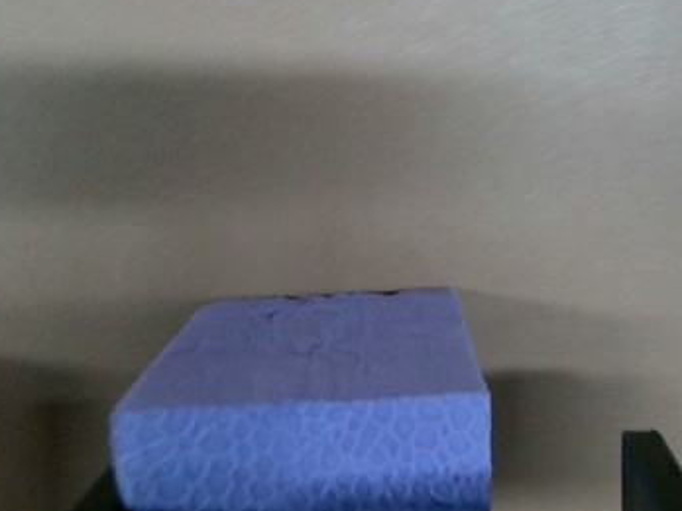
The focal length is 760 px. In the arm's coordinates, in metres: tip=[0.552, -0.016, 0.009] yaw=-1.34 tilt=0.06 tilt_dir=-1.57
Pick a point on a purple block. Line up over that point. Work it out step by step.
Purple block: at (305, 468)
Spot straight below the gripper: (400, 443)
Offset right in the picture ≈ -0.015 m
Offset up in the picture ≈ 0.020 m (measured in the arm's xy plane; from this camera angle, the point appears below the landing spot)
Picture right, in the arm's axes = (cos(yaw), sin(yaw)) = (cos(-1.34), sin(-1.34)) = (0.229, -0.973)
Picture up, in the arm's axes = (-sin(yaw), cos(yaw)) = (0.973, 0.229)
Move = offset right × picture right + offset up × picture up = -0.015 × (0.229, -0.973) + 0.020 × (0.973, 0.229) = (0.016, 0.019) m
Target = tip + move = (0.552, -0.016) + (0.016, 0.019) = (0.568, 0.003) m
Length of the move = √(0.016² + 0.019²) = 0.025 m
Lined up to begin with (within 0.02 m)? 0.025 ≥ 0.02, so no
